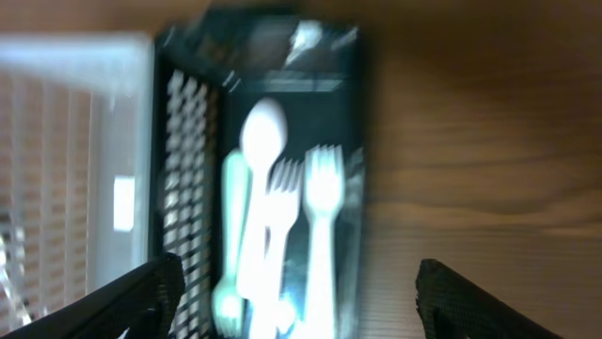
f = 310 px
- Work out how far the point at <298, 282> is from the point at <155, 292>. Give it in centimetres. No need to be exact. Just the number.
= 18
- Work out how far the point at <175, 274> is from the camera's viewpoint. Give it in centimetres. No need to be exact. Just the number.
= 9
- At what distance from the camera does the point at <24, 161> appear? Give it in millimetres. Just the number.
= 292
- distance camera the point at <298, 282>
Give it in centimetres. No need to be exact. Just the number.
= 24
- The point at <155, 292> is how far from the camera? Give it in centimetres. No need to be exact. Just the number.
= 8
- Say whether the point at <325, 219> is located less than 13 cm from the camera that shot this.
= No.
